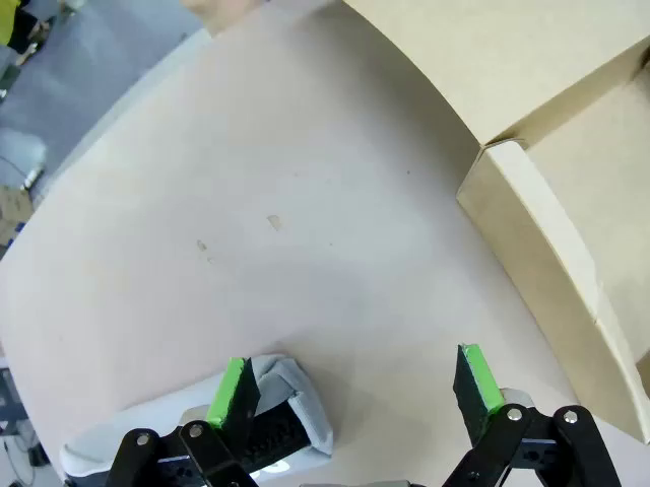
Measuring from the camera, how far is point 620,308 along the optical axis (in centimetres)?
20.6

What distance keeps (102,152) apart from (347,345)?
0.291 m

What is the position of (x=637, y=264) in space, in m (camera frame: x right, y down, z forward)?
(0.236, 0.012, 0.207)

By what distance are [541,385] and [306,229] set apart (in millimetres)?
200

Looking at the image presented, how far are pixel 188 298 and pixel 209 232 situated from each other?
53 mm

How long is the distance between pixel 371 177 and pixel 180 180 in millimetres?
154

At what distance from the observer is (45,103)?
1.430m

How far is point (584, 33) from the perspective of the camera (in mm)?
155

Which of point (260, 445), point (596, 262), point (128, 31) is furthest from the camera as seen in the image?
point (128, 31)

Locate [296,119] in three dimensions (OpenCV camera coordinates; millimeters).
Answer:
(-23, -100, 270)

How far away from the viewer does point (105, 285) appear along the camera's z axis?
0.929ft

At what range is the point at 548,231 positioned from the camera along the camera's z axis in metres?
0.146

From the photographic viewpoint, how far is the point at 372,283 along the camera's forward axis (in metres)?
0.243

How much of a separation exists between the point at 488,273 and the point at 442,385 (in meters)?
0.081

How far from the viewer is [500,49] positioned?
0.162 meters

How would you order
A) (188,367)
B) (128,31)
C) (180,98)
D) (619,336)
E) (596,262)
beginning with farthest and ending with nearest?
1. (128,31)
2. (180,98)
3. (188,367)
4. (596,262)
5. (619,336)

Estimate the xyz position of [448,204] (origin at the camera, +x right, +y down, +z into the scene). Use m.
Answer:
(0.084, -0.031, 0.241)

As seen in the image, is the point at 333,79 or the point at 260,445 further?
the point at 333,79

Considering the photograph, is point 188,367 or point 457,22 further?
point 188,367

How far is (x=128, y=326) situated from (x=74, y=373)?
0.304 feet

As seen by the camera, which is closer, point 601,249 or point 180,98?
point 601,249

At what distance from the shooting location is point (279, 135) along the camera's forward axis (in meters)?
0.271

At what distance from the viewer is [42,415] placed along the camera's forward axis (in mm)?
283
